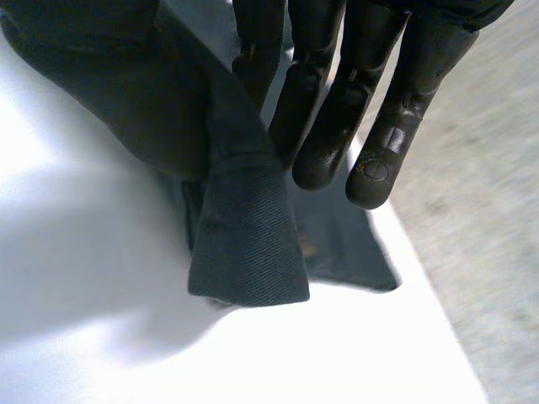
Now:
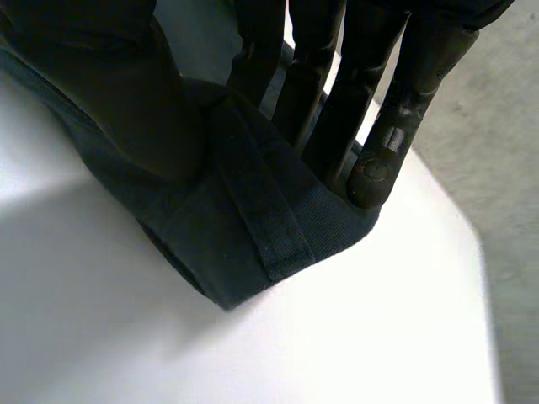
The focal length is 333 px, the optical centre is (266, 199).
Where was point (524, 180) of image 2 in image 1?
out of view
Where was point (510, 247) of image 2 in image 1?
out of view
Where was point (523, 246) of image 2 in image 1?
out of view
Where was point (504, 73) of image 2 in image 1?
out of view
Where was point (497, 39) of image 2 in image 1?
out of view
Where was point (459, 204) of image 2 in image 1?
out of view
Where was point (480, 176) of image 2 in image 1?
out of view
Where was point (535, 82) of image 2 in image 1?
out of view
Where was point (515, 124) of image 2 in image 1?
out of view
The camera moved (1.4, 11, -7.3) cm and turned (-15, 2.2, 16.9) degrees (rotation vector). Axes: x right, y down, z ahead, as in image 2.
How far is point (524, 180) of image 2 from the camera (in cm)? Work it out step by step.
In image 1: out of view, so can't triangulate
Depth by eye ≈ 60.7 cm
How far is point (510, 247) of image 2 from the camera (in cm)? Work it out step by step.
In image 1: out of view, so can't triangulate
Depth by eye ≈ 66.0 cm
